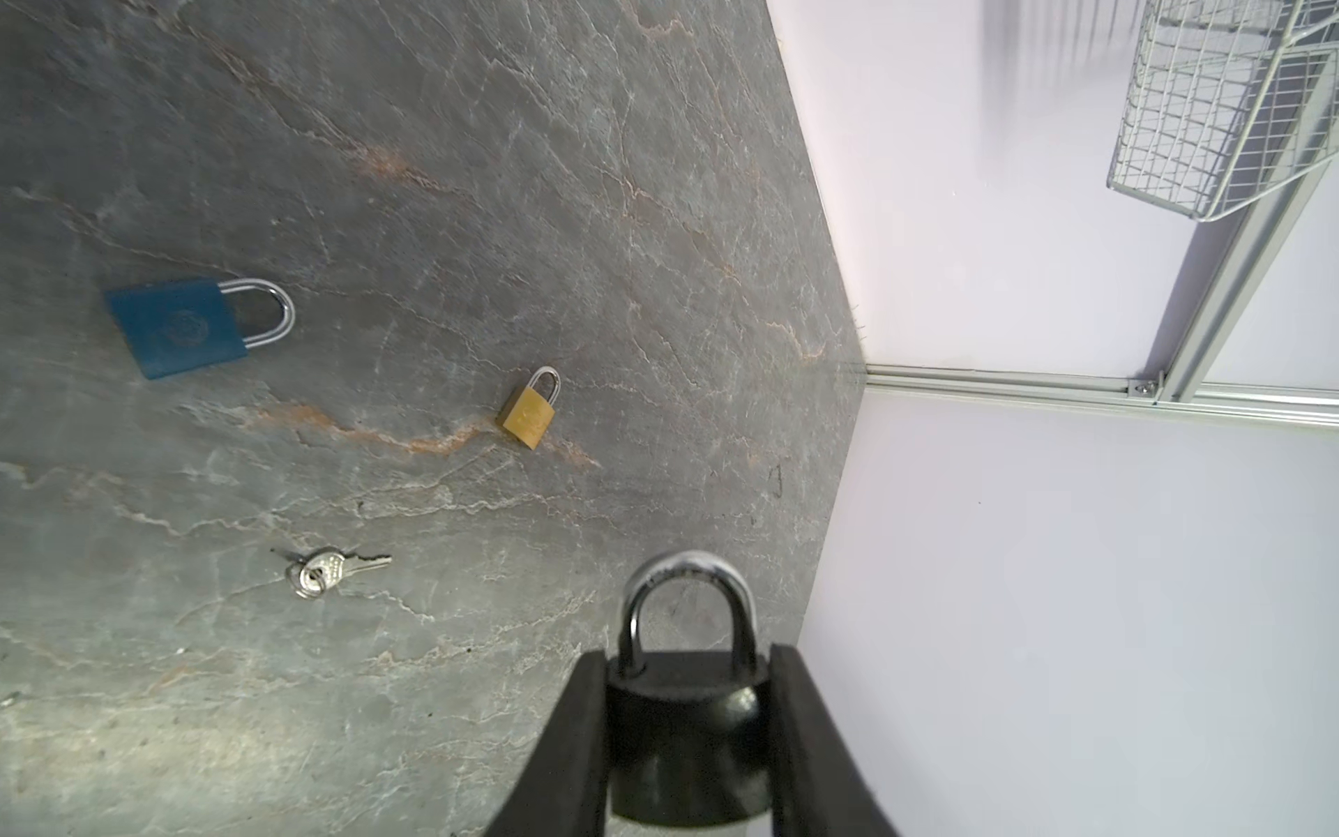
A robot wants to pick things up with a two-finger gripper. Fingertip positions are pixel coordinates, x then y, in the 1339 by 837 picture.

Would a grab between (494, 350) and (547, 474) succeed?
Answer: Yes

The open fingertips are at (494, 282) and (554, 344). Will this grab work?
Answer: No

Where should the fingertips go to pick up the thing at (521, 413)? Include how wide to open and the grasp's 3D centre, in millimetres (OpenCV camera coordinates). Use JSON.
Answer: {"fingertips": [[497, 382], [552, 432]], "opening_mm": 46, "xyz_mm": [-82, -2, 256]}

